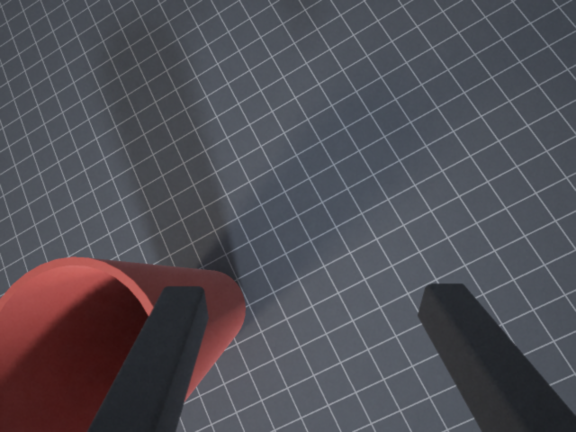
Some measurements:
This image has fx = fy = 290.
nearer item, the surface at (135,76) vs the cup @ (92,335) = The cup @ (92,335).
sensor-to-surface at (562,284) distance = 18 centimeters.
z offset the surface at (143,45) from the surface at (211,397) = 5 centimeters.
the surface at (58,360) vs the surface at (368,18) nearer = The surface at (58,360).
